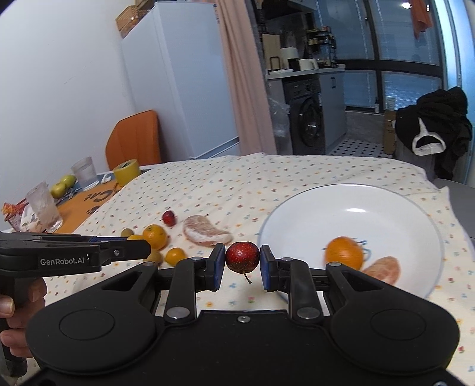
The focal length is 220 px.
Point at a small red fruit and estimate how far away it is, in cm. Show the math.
Pixel: (241, 255)
Endpoints: (236, 272), (248, 241)
Apparent span = sqrt((248 - 236)^2 + (272 - 241)^2) = 33 px
Real span ≈ 2.0 cm
Distance = focal length * real span / apparent span = 220 * 2.0 / 33 = 13.3 cm
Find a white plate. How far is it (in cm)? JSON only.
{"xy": [386, 223], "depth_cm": 23.7}
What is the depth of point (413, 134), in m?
0.781
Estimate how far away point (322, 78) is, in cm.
181.1
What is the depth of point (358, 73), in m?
2.077
